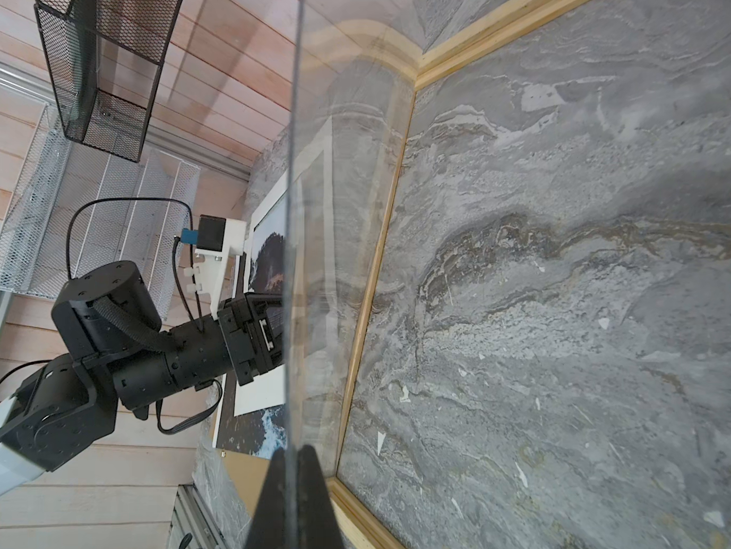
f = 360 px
Estimate how far from the lens the point at (514, 419) is. About 10.2 inches from the camera.
Estimate how far from the lens the point at (214, 296) is. About 12.5 inches from the camera.
Estimate how far from the lens the point at (216, 412) is. About 26.4 inches from the camera.
Estimate how far from the lens the point at (474, 203) is. About 12.6 inches from the camera.
Estimate how far from the lens the point at (631, 383) is. About 8.7 inches from the camera.
Estimate how far from the lens the point at (616, 33) is. About 10.5 inches from the camera.
Can you tell how far the point at (667, 5) is from the camera? Maybe 9.8 inches.
